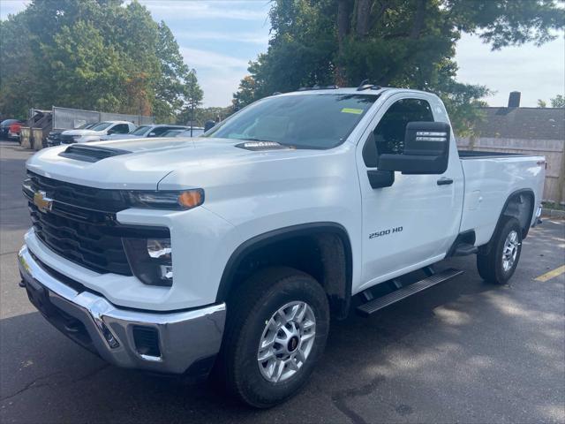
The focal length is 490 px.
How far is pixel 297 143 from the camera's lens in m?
3.67

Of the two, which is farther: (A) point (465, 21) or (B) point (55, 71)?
(B) point (55, 71)

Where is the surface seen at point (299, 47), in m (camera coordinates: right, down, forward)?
(0.50, -4.78, 14.18)

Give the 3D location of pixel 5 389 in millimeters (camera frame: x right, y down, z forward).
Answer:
(-1827, 1175, 3227)

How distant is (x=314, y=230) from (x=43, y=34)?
163ft

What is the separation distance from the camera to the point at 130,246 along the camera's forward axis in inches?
98.9

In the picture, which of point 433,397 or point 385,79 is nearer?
point 433,397

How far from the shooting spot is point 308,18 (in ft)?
57.6

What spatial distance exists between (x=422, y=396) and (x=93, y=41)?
41.1m

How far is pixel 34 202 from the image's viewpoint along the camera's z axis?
3234 mm

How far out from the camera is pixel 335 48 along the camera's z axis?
571 inches

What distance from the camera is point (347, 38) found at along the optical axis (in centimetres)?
1315

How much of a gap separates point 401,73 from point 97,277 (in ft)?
39.1

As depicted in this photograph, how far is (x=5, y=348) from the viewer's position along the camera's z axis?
3.79 metres

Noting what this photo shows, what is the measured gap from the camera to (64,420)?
2930 millimetres

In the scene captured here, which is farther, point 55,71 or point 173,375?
point 55,71

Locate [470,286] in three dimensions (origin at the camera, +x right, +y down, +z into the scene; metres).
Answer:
(2.26, 0.89, 5.85)

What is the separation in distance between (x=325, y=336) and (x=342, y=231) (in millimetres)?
727

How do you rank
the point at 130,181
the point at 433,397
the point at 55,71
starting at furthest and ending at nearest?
1. the point at 55,71
2. the point at 433,397
3. the point at 130,181

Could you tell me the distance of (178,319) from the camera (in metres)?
2.44

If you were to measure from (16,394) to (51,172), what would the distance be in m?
1.49

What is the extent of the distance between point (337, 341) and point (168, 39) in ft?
200

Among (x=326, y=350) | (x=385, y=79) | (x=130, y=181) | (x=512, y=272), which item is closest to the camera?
(x=130, y=181)
